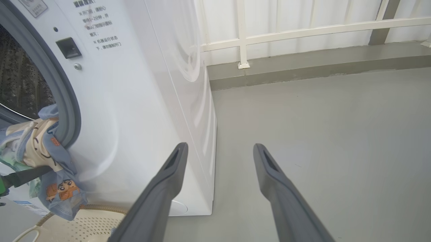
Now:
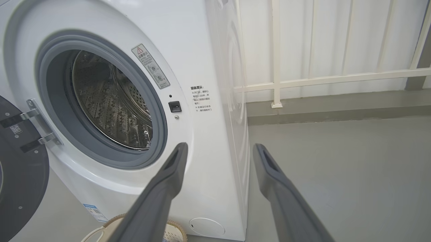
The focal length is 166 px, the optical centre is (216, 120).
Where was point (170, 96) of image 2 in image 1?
[55, 29]
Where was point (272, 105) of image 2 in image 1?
[239, 66]
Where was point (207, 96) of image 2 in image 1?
[106, 18]
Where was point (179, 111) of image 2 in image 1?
[78, 54]
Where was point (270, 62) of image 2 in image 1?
[234, 13]
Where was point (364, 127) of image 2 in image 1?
[330, 84]
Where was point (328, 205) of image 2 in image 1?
[296, 164]
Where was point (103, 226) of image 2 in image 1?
[37, 225]
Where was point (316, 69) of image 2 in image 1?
[284, 21]
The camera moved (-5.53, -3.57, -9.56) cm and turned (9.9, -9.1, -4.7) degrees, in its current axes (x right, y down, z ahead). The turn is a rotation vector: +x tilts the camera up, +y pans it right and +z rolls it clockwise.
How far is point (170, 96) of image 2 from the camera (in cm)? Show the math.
In image 1: (55, 29)
Lens distortion: too large to triangulate
Depth by eye: about 30.9 cm
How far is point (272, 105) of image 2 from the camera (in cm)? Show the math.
In image 1: (239, 66)
Lens distortion: small
Without the rotation = (239, 66) rotated by (-9.9, 9.1, 4.7) degrees = (269, 98)
Shift in y = 98 - 105 = -7 px, too small to triangulate
Depth by eye: about 108.9 cm
